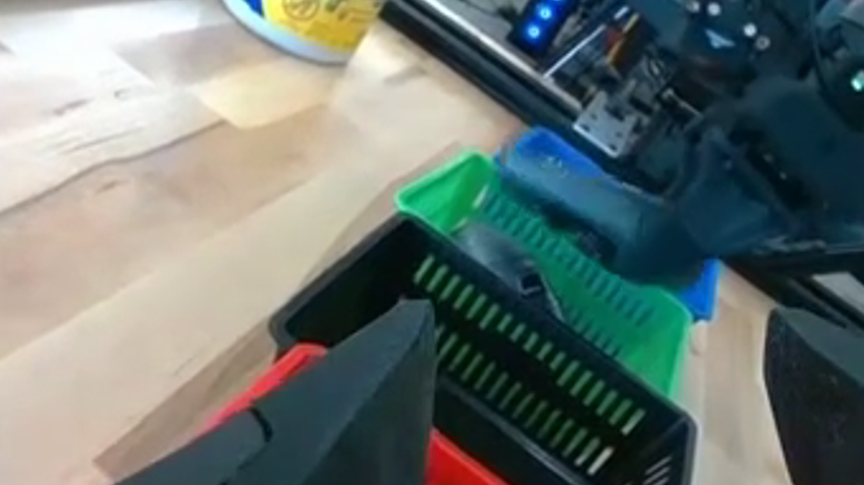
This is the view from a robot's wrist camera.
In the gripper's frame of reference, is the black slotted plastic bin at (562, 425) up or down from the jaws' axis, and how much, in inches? 6.9 inches down
